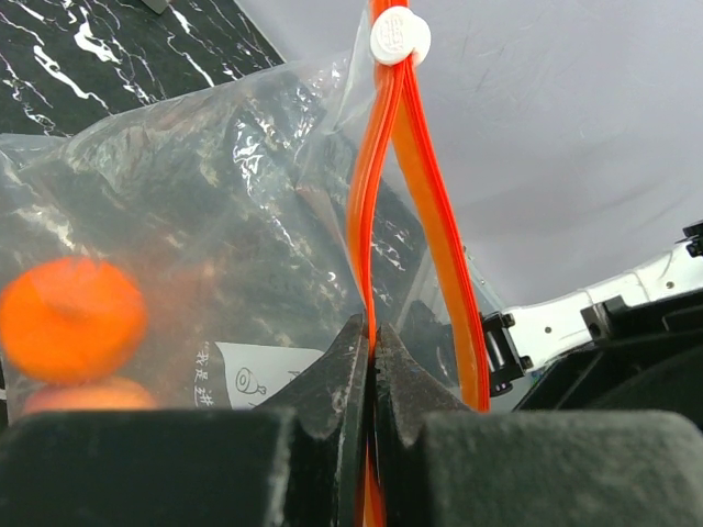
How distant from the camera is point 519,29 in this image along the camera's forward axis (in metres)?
0.56

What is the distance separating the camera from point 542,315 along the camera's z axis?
463 millimetres

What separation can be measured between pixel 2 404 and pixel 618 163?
691mm

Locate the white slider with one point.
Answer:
[400, 36]

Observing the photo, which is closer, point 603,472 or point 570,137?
point 603,472

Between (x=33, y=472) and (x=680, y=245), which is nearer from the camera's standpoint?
(x=33, y=472)

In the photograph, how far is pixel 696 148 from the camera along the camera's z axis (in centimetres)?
57.2

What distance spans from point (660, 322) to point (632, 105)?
1.677ft

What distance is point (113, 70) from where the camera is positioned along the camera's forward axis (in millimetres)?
446

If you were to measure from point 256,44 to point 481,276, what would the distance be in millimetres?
497

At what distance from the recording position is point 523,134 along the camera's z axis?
63.7 centimetres

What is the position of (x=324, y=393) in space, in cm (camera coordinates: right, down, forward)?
(-0.5, 2.3, 8.6)

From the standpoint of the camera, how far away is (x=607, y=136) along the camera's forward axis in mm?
601

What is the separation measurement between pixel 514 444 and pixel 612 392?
0.460ft

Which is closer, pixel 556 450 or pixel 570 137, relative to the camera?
pixel 556 450

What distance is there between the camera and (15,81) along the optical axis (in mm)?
380

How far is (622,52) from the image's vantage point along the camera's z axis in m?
0.54

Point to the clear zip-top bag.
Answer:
[194,220]

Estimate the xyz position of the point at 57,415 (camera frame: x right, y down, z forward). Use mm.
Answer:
(-21, 11, 35)
